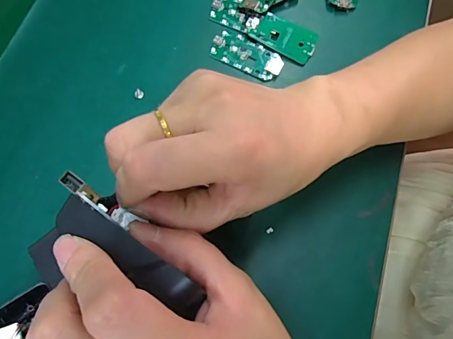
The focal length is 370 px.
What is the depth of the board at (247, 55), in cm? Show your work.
Opposite edges: (212, 39), (281, 71)
Physical size ≈ 6.6 cm
Size in the image = √((281 - 212)² + (71 - 39)²) = 76 px
Distance = focal length · physical size / size in the image = 370 · 6.6 / 76 = 32.1 cm
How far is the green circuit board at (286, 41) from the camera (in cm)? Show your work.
Opposite edges: (246, 21), (313, 51)
Physical size ≈ 6.6 cm
Size in the image = √((313 - 246)² + (51 - 21)²) = 73 px
Distance = focal length · physical size / size in the image = 370 · 6.6 / 73 = 33.5 cm
